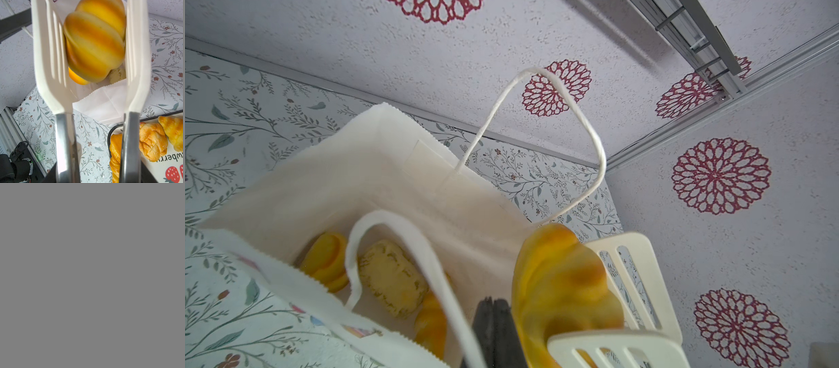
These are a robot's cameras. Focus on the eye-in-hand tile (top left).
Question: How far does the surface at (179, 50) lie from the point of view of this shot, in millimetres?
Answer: 370 mm

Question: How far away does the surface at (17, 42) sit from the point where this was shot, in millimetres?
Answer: 492 mm

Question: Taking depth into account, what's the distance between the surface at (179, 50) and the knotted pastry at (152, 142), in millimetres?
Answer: 318 mm

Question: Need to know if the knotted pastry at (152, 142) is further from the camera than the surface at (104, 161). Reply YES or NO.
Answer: NO

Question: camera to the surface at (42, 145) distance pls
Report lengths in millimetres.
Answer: 442 mm

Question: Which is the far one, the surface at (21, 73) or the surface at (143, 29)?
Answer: the surface at (21, 73)

